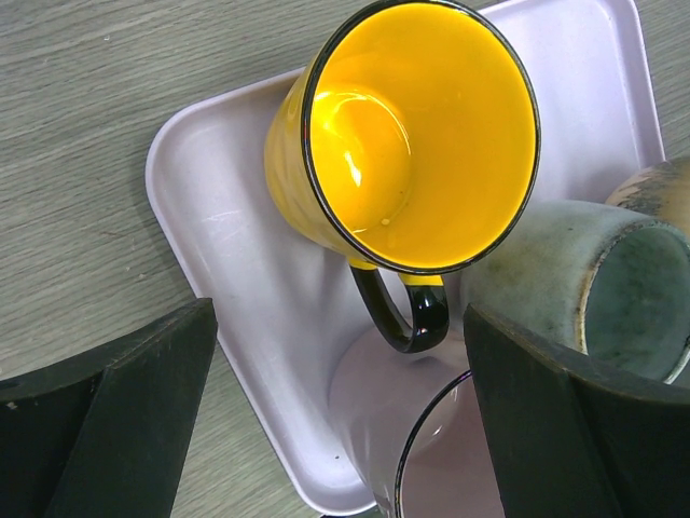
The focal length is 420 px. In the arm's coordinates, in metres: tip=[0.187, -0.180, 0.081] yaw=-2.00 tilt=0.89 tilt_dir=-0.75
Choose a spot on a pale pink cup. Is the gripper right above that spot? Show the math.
Pale pink cup: pixel (453, 453)
Going straight down, the gripper lands at: (292, 287)
Error right in the image: about 0.086 m
Error up in the image: about -0.092 m
Image right, in the arm's axes = (cos(yaw), sin(yaw)) = (cos(-2.00), sin(-2.00)) = (-0.416, -0.909)
Image up, in the arm's axes = (-sin(yaw), cos(yaw)) = (0.909, -0.416)
Move = error right * image right + error up * image up = 0.086 * (-0.416, -0.909) + (-0.092) * (0.909, -0.416) = (-0.119, -0.040) m
Target = tip + move = (0.187, -0.180) + (-0.119, -0.040) = (0.068, -0.220) m
Distance to move = sqrt((-0.119)^2 + (-0.040)^2) = 0.126 m
Lined up (within 0.02 m)? 0.126 >= 0.02, so no
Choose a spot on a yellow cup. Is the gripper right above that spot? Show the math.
Yellow cup: pixel (421, 141)
Going straight down, the gripper lands at: (292, 287)
Error right in the image: about 0.056 m
Error up in the image: about 0.071 m
Image right, in the arm's axes = (cos(yaw), sin(yaw)) = (cos(-2.00), sin(-2.00)) = (-0.416, -0.909)
Image up, in the arm's axes = (-sin(yaw), cos(yaw)) = (0.909, -0.416)
Move = error right * image right + error up * image up = 0.056 * (-0.416, -0.909) + 0.071 * (0.909, -0.416) = (0.041, -0.080) m
Target = tip + move = (0.187, -0.180) + (0.041, -0.080) = (0.228, -0.260) m
Distance to move = sqrt(0.041^2 + (-0.080)^2) = 0.090 m
Lined up (within 0.02 m)? 0.090 >= 0.02, so no
